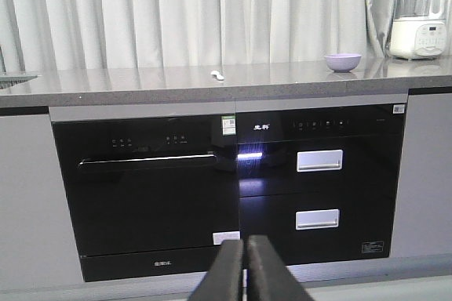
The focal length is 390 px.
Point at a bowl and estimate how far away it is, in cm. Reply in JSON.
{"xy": [339, 62], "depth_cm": 141.2}
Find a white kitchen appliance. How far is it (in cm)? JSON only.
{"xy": [419, 34], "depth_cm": 166.5}
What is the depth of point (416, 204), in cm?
148.6
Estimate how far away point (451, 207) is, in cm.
150.3
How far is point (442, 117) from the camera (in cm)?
136.4
